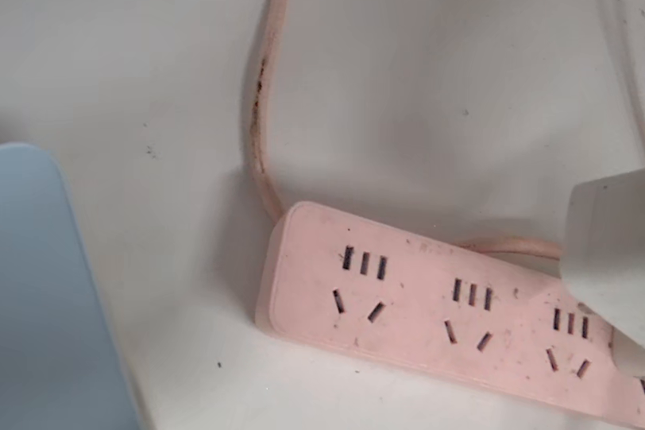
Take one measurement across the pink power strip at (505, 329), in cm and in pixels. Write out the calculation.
Actual size: about 4.3 cm
Edges: (488, 389), (523, 268)
Size in the image = sqrt((523 - 488)^2 + (389 - 268)^2) = 126 px
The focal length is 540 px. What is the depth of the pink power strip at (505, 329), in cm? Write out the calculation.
Depth = focal length * actual size / size in the image = 540 * 4.3 / 126 = 18.4 cm
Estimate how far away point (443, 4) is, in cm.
26.9
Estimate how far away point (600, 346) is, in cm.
20.0
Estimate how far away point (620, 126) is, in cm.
28.0
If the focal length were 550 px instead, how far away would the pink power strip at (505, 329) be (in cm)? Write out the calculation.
Depth = focal length * actual size / size in the image = 550 * 4.3 / 126 = 18.8 cm
